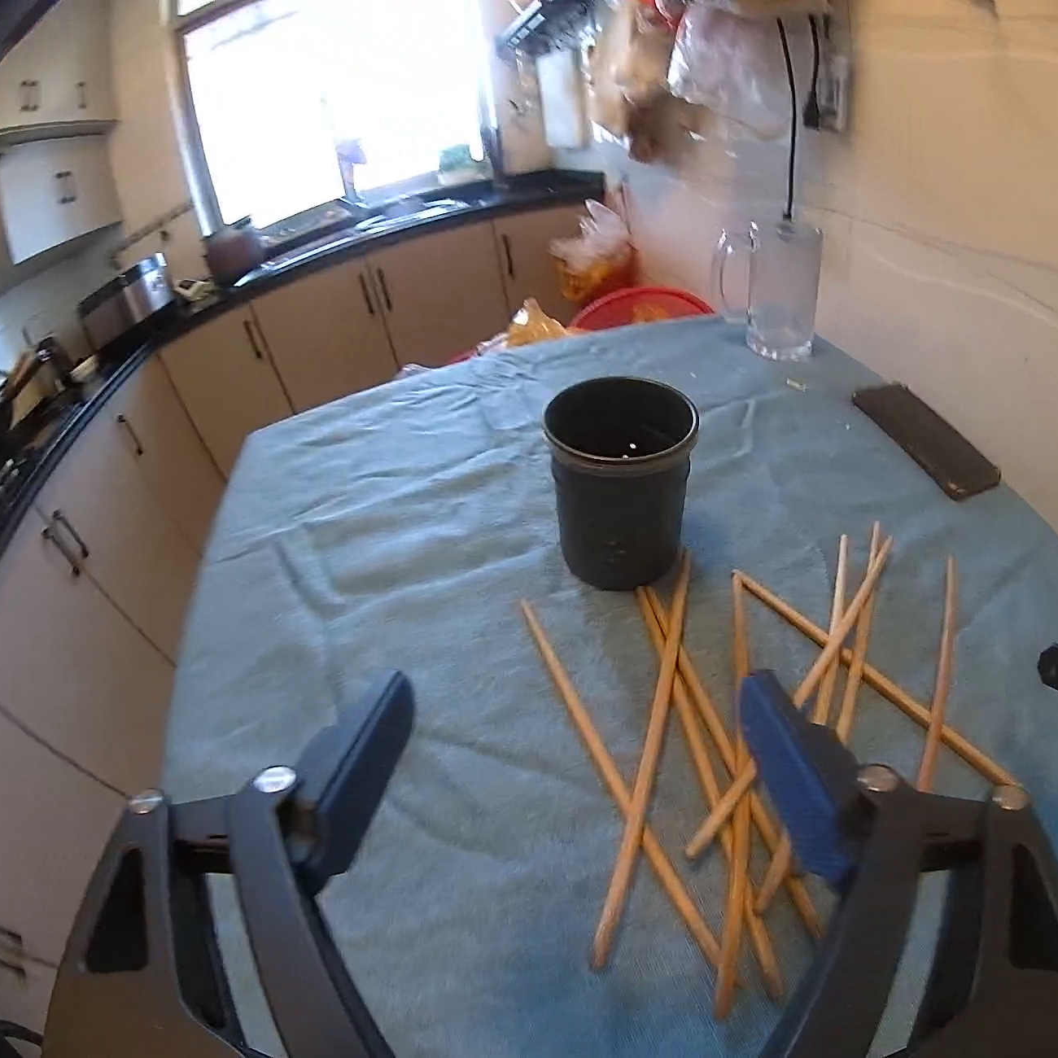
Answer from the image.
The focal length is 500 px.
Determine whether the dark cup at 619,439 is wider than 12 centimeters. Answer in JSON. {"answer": false}
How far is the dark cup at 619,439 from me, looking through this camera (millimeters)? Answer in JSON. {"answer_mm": 291}
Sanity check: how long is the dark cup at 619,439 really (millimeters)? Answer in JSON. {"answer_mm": 123}
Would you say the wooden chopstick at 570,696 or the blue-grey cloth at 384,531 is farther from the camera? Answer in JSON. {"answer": "blue-grey cloth"}
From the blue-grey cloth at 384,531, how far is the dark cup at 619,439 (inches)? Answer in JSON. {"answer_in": 7}
